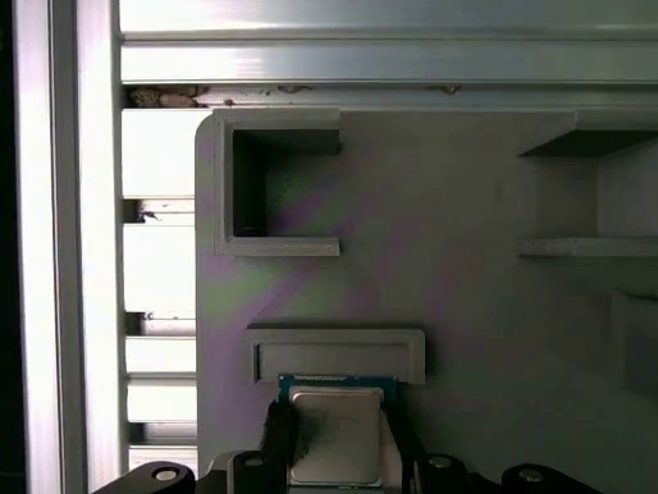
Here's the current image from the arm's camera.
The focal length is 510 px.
Judge whether pixel (17, 485) lies more than 44 centimeters away from the camera.
Yes.

I'm wondering how far the cpu @ (332, 429) is from the walled pockets @ (280, 192). I need it in centimetres. A rough figure will do.
8 centimeters.

How far into the scene is the walled pockets @ (280, 192), counting from the camera? I need it in centimetres. A rough figure will do.
17 centimeters.

Please compute the straight-line distance between pixel (473, 215) and pixel (656, 67). I need it in centimetres. A rough figure will do.
8 centimeters.

Depth estimate for pixel (597, 465), please. I need it in centimetres. A rough figure will do.
17 centimeters.

How far does the cpu @ (332, 429) lie from the point of view of this shot? I need it in centimetres. A rough figure will do.
16 centimeters.

camera to pixel (87, 390) distance pls
I need it in centimetres. A rough figure will do.
18 centimeters.

What's the camera depth reading for pixel (613, 406)? I need it in centimetres. A rough figure will do.
17 centimeters.

